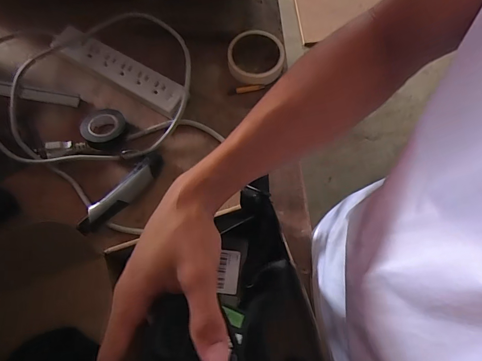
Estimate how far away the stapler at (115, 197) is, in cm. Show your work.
Edges: (79, 231), (162, 158)
Actual size across the line of sight ~ 15.3 cm
Size in pixels = sqrt((162 - 79)**2 + (231 - 158)**2) = 111 px
Focal length ~ 350 px
Depth = focal length * actual size / size in pixels = 350 * 15.3 / 111 = 48.2 cm
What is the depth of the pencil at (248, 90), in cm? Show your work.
Edges: (228, 92), (265, 86)
Actual size across the line of sight ~ 5.9 cm
Size in pixels = sqrt((265 - 228)**2 + (92 - 86)**2) = 37 px
Depth = focal length * actual size / size in pixels = 350 * 5.9 / 37 = 55.8 cm
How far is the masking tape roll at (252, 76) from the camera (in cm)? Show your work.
Edges: (227, 57), (285, 57)
Actual size across the line of sight ~ 9.1 cm
Size in pixels = 285 - 227 = 58 px
Depth = focal length * actual size / size in pixels = 350 * 9.1 / 58 = 54.9 cm
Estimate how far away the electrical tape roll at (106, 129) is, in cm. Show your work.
Edges: (79, 129), (126, 129)
Actual size across the line of sight ~ 7.0 cm
Size in pixels = 126 - 79 = 47 px
Depth = focal length * actual size / size in pixels = 350 * 7.0 / 47 = 52.1 cm
